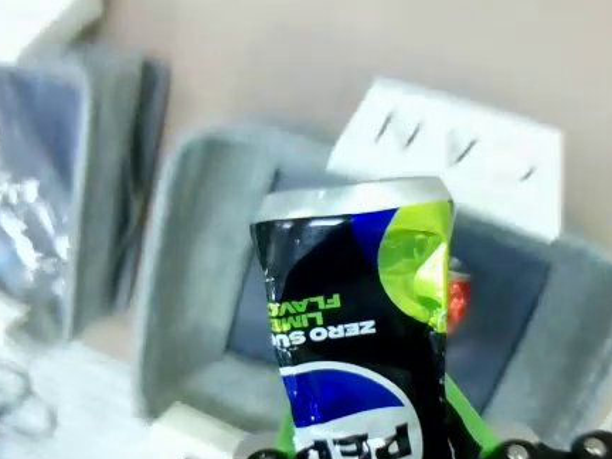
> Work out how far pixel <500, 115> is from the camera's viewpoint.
0.337 m.
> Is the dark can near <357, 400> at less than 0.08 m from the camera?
No.
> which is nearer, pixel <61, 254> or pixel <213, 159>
Pixel <213, 159>.
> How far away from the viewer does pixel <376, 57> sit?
0.347 m.
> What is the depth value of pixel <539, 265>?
0.342 m.
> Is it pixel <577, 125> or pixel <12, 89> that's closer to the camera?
Pixel <577, 125>.
